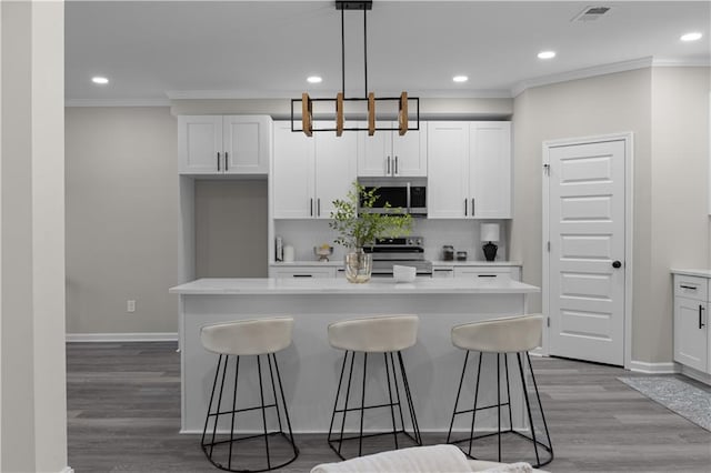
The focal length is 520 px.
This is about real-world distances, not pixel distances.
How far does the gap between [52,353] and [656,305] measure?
453cm

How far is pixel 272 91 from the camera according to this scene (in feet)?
18.2

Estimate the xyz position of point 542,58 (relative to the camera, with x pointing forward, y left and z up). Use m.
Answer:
(4.59, -1.64, 1.56)

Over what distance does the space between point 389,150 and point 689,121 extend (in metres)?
2.76

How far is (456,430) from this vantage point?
3250 millimetres

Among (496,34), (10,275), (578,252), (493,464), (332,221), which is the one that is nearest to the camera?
(493,464)

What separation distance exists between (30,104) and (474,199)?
4.45 m

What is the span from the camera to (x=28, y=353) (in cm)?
202

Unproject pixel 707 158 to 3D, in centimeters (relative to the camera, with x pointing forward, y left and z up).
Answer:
(451, -302, 67)

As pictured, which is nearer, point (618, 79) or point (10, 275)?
point (10, 275)

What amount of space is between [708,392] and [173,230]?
17.3 feet

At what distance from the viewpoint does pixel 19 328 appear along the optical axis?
6.62 feet

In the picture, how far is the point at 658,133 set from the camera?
14.9 ft

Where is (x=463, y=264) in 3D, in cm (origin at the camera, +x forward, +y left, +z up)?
(546, -113, -29)

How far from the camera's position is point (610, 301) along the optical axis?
187 inches

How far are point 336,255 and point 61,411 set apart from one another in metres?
3.97

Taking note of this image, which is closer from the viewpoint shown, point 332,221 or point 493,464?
point 493,464

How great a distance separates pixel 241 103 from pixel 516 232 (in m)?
3.23

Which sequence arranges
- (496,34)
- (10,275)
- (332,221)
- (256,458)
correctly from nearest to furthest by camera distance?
(10,275) → (256,458) → (496,34) → (332,221)

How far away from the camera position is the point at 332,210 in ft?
18.6

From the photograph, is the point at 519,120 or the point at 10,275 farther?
the point at 519,120

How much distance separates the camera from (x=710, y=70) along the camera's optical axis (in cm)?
456

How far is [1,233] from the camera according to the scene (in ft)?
6.63
